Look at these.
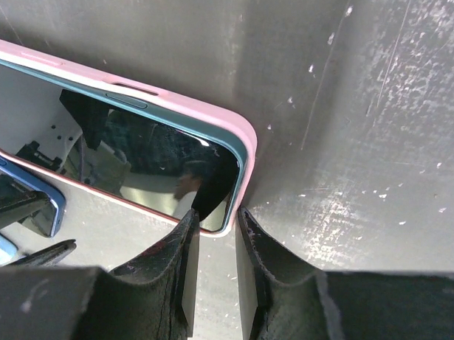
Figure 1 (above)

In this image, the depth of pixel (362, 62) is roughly 91 millimeters.
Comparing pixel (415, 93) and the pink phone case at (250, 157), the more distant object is the pink phone case at (250, 157).
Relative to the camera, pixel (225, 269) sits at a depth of 195 millimeters.
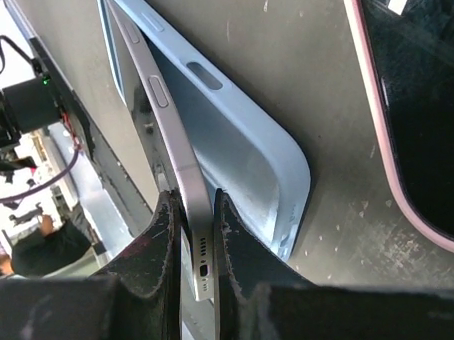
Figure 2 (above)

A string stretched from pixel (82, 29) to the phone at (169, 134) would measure 223 millimeters.
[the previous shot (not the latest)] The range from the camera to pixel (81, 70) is 115 millimeters.
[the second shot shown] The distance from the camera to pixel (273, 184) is 126 millimeters.
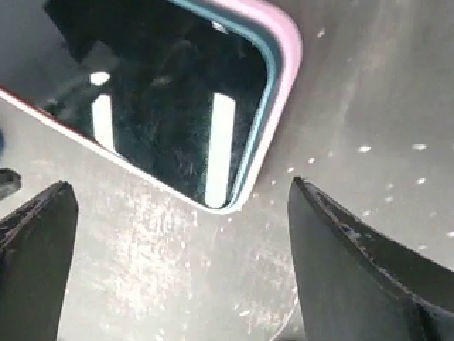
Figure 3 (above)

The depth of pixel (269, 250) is 208 millimeters.
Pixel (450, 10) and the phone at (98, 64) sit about 110 millimeters from each other.
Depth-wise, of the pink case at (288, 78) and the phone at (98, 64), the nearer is the pink case.
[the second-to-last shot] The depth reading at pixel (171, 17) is 162 millimeters.
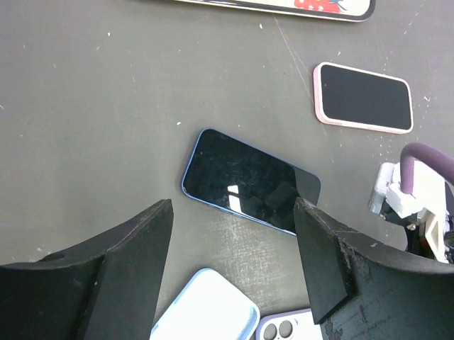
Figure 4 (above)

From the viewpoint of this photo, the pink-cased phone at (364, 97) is 346 millimeters away.
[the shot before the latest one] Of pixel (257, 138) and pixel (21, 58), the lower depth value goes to pixel (257, 138).
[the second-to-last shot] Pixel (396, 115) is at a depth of 160 millimeters.
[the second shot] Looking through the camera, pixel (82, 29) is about 297 millimeters away.
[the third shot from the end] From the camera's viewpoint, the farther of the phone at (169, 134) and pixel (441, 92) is the phone at (169, 134).
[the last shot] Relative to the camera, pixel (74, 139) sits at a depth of 237 millimeters.
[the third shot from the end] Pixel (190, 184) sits 112 millimeters from the camera.
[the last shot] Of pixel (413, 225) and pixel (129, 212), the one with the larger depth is pixel (129, 212).
